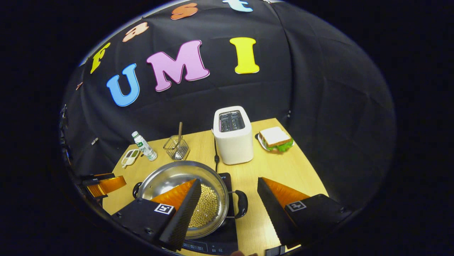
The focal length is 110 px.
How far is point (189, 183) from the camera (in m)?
0.127
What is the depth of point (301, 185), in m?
0.260
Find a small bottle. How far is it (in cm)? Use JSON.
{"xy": [145, 148], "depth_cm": 47.7}
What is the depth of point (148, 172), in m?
0.447
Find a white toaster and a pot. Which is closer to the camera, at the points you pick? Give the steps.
White toaster: pixel (232, 127), depth ≈ 36.4 cm
Pot: pixel (177, 172), depth ≈ 31.2 cm
Compare the depths: 31.2 < 36.4
Closer to the camera: pot
